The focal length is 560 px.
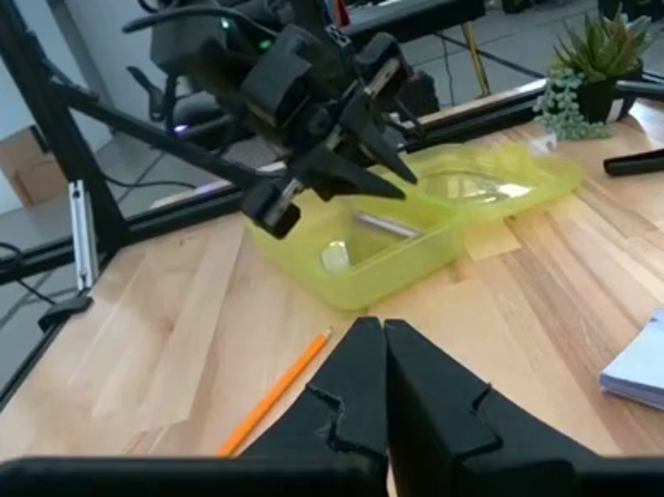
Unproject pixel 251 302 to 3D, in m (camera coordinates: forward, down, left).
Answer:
(0.512, 0.050, 0.074)

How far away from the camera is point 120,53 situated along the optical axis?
4.651 metres

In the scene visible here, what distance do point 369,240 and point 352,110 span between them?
0.522 ft

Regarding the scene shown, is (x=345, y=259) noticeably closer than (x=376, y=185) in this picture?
No

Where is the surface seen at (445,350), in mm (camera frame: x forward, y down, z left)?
(367, 67, -75)

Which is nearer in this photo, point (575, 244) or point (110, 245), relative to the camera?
point (575, 244)

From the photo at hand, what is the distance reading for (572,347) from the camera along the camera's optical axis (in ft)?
1.092

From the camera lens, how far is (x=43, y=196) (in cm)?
462.3

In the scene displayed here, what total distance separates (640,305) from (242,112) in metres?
0.315

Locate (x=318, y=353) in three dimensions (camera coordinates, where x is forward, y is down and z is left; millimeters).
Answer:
(408, 77, 10)

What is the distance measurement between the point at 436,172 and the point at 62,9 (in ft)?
15.835

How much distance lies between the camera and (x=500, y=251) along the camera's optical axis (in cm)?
45.6

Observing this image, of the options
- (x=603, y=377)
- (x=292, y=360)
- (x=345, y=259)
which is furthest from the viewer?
(x=345, y=259)

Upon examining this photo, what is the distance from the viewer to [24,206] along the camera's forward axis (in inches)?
180.74

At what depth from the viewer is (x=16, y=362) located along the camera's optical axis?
573mm

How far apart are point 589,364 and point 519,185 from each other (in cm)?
27.0

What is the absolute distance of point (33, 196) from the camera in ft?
15.059

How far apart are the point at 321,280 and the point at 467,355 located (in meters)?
0.130

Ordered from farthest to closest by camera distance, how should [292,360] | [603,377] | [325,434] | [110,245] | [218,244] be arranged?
[110,245] > [218,244] > [292,360] > [603,377] > [325,434]

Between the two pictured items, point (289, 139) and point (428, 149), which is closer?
point (289, 139)

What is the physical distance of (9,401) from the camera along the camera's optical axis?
1.602 ft

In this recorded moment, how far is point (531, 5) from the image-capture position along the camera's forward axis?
4.761m

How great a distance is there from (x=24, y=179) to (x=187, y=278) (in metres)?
4.644
